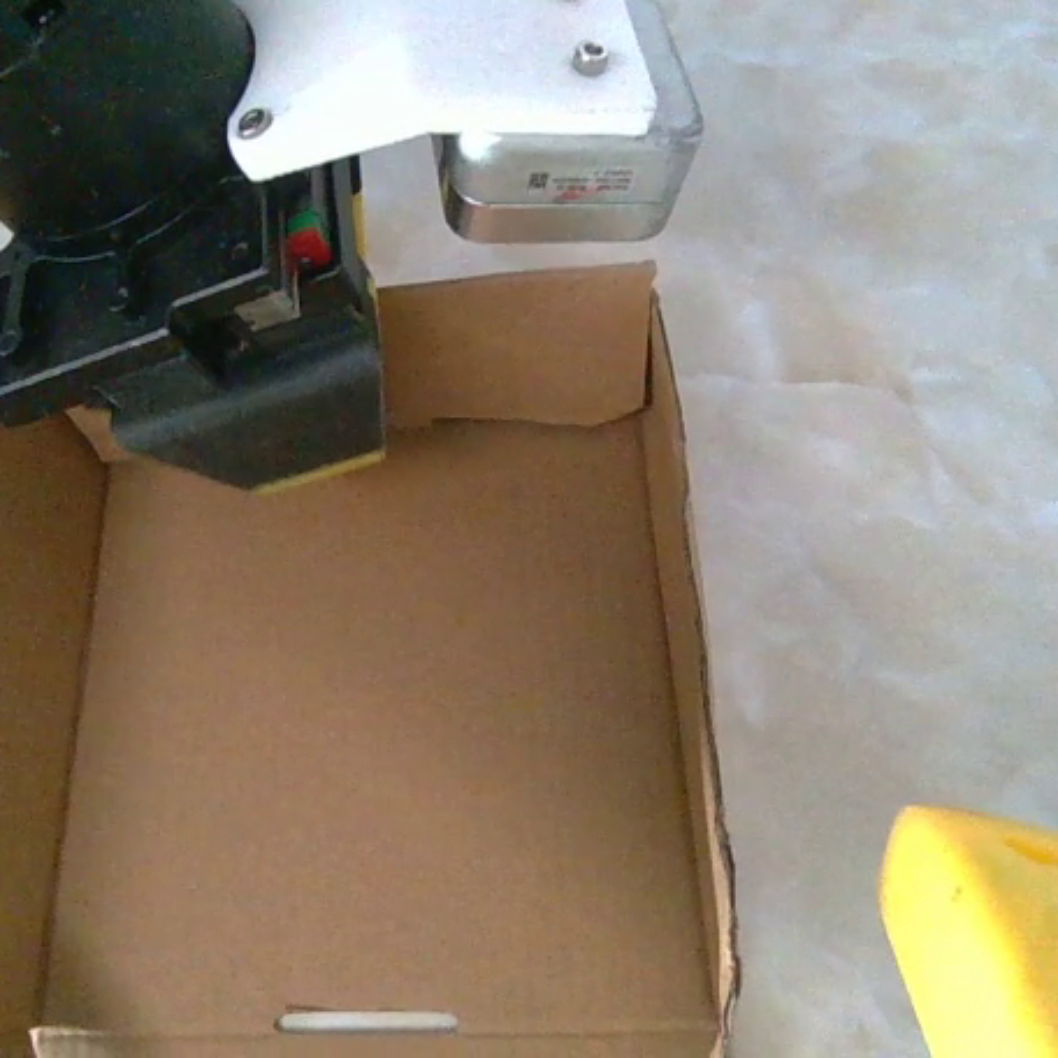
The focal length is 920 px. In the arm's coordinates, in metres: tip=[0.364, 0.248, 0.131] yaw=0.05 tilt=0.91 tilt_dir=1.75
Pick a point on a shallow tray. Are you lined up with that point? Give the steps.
Shallow tray: at (386, 711)
Going straight down, the gripper lands at: (522, 905)
Gap right in the image ≈ -0.031 m
Gap up in the image ≈ 0.044 m
Image right, in the arm's axes = (cos(yaw), sin(yaw)) = (cos(0.05), sin(0.05)) = (0.999, 0.050)
Image up, in the arm's axes = (-sin(yaw), cos(yaw)) = (-0.050, 0.999)
Move = gap right × image right + gap up × image up = -0.031 × (0.999, 0.050) + 0.044 × (-0.050, 0.999) = (-0.033, 0.042) m
Goal = tip + move = (0.364, 0.248) + (-0.033, 0.042) = (0.331, 0.290) m
Distance to move = √((-0.033)² + 0.042²) = 0.053 m
Lined up (within 0.02 m)? 0.053 ≥ 0.02, so no
